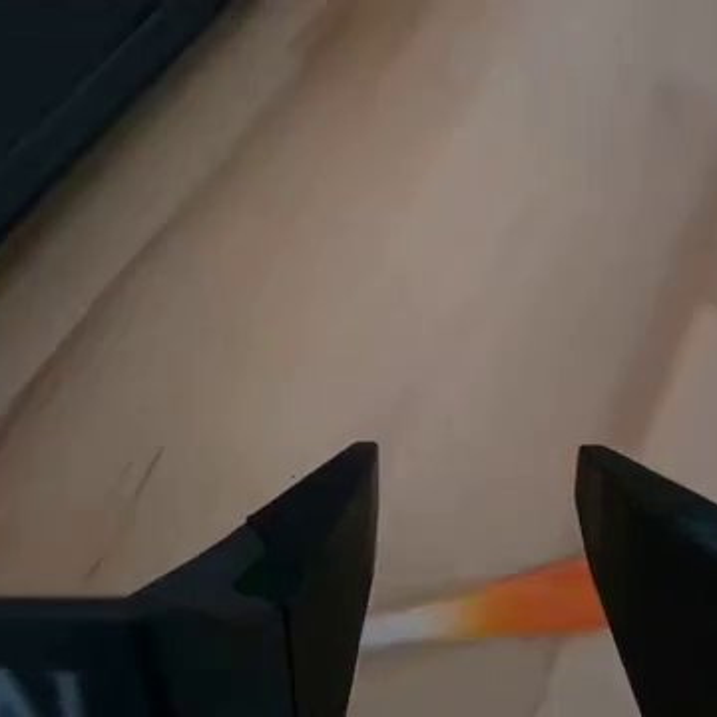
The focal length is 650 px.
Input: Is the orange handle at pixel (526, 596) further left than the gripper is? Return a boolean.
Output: false
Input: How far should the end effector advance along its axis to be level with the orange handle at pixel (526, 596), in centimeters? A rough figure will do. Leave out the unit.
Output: 4
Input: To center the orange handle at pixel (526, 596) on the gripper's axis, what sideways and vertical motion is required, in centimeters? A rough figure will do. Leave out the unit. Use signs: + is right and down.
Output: (2, 6)
